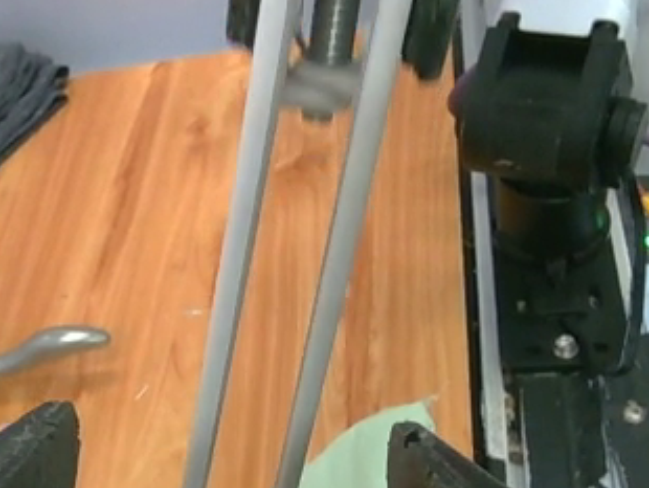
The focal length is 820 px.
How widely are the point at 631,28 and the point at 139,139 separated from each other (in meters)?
0.400

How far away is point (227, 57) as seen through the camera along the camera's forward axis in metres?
0.735

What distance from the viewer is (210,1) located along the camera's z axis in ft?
2.504

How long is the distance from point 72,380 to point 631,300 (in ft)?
1.141

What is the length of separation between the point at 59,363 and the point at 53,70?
32.5cm

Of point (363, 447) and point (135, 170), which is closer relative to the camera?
point (363, 447)

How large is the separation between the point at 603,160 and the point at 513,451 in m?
0.158

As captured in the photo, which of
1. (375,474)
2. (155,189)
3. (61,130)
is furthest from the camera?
(61,130)

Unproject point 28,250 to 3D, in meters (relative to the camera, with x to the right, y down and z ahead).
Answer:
(-0.231, 0.004, 0.619)

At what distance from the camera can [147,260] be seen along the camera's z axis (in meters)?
0.587

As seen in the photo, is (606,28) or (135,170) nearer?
(606,28)

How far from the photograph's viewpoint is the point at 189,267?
576 mm

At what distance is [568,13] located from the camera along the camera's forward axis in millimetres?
420

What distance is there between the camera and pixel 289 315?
0.531 meters

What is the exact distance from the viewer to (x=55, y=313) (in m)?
0.569

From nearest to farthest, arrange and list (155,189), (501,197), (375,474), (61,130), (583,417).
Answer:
1. (375,474)
2. (583,417)
3. (501,197)
4. (155,189)
5. (61,130)

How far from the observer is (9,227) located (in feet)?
2.102

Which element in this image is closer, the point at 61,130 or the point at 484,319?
the point at 484,319

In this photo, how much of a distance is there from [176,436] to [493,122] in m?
0.253

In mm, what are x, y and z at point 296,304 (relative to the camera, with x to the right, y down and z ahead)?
(-20, 40, 537)

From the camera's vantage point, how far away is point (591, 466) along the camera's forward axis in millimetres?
430

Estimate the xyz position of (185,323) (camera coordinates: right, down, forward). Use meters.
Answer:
(-0.094, 0.053, 0.541)

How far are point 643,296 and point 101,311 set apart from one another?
0.346 meters
